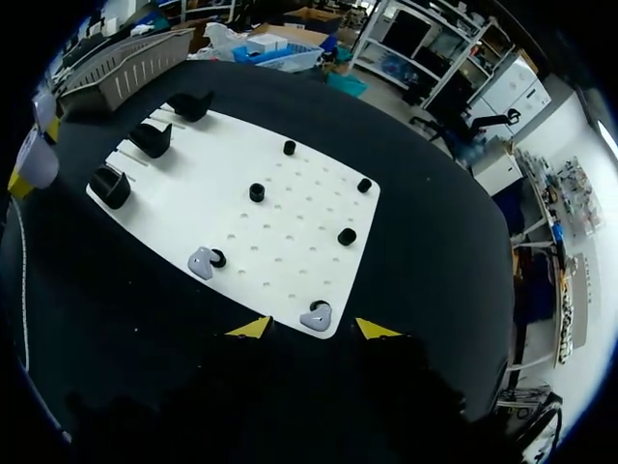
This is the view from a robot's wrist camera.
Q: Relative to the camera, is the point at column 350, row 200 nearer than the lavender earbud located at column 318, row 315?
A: No
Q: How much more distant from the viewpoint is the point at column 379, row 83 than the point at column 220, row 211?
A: Around 1.881 m
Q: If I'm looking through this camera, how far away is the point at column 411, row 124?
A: Around 1.784 m
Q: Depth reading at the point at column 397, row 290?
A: Around 0.175 m
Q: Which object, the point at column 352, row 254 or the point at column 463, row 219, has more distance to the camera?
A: The point at column 463, row 219
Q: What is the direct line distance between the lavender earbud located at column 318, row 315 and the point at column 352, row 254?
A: Around 0.071 m
